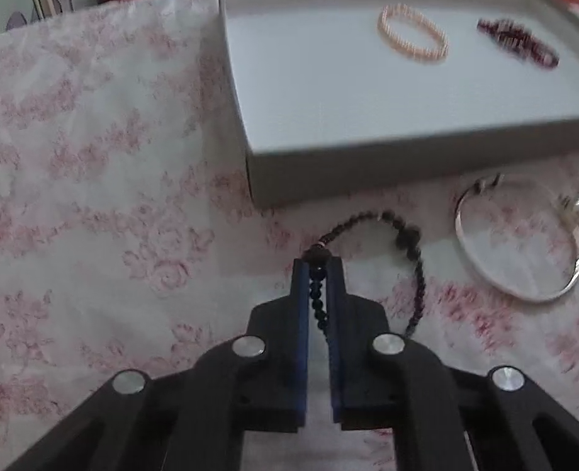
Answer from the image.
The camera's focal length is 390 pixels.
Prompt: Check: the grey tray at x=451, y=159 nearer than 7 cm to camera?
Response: nope

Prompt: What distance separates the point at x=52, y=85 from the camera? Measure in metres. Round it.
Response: I'd say 0.22 m.

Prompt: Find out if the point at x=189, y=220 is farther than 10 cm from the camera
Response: yep

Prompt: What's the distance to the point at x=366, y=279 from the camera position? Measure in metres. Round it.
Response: Depth: 0.15 m.

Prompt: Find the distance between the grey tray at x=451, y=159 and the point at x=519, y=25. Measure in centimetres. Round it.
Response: roughly 23 cm

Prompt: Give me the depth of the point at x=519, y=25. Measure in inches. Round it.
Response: I'd say 11 in.

